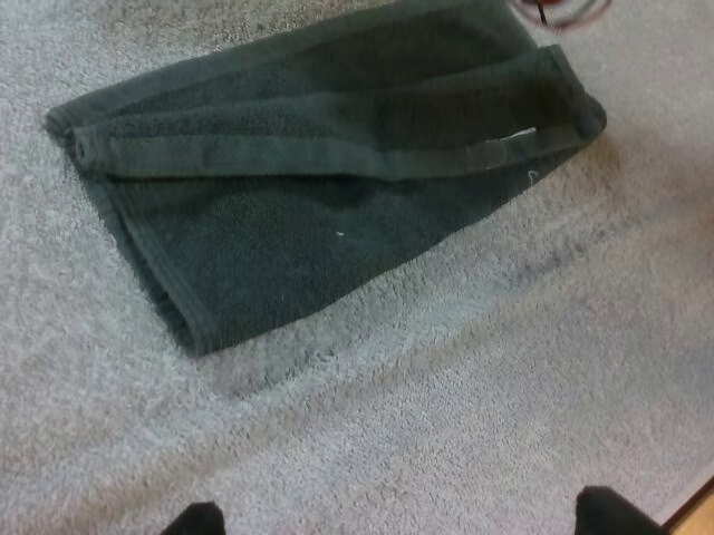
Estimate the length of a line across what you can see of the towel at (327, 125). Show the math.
Real span ~ 12.6 cm
Endpoints: (291, 32), (385, 271)
Span in the image = sqrt((385 - 291)**2 + (271 - 32)**2) = 257 px
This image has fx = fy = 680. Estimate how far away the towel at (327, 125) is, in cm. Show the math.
Distance = focal length * real span / span in the image = 680 * 12.6 / 257 = 33.3 cm
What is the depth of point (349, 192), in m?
0.325
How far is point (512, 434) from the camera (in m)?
0.330
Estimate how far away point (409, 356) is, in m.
0.316
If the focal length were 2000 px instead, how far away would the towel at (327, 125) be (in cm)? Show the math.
Distance = focal length * real span / span in the image = 2000 * 12.6 / 257 = 98.1 cm
